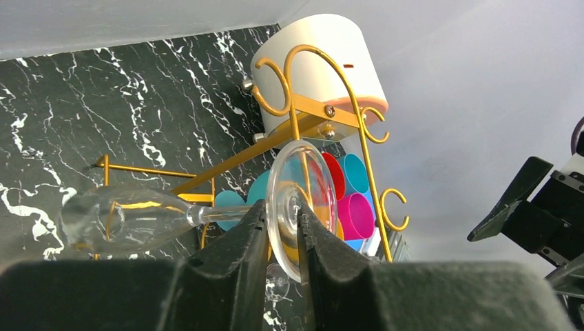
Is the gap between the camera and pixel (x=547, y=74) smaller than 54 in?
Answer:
Yes.
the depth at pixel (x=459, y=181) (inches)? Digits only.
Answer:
32.3
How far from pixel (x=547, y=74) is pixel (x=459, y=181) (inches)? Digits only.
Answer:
12.3
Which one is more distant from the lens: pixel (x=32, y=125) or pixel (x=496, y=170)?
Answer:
pixel (x=496, y=170)
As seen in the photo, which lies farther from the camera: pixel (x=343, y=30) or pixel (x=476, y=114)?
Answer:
pixel (x=476, y=114)
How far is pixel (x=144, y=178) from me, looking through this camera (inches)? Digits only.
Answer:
17.3
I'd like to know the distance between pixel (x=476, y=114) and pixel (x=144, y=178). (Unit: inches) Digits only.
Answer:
29.7
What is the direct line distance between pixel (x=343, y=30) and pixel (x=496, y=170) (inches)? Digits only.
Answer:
22.0
